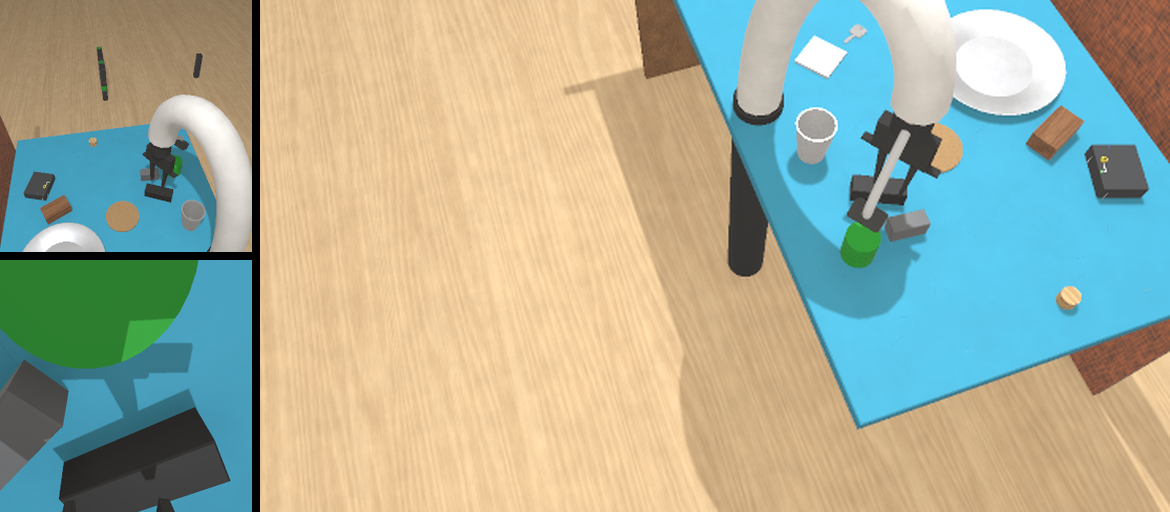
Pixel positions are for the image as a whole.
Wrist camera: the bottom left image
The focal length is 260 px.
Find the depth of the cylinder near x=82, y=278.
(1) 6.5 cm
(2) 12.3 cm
1
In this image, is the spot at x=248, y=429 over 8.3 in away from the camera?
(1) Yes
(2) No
2
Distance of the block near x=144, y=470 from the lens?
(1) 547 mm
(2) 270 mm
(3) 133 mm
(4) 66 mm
3
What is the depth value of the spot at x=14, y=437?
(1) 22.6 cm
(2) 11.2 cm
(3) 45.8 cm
2
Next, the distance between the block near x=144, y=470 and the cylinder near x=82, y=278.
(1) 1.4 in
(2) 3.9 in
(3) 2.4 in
2
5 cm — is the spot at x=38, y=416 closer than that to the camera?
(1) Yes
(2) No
2
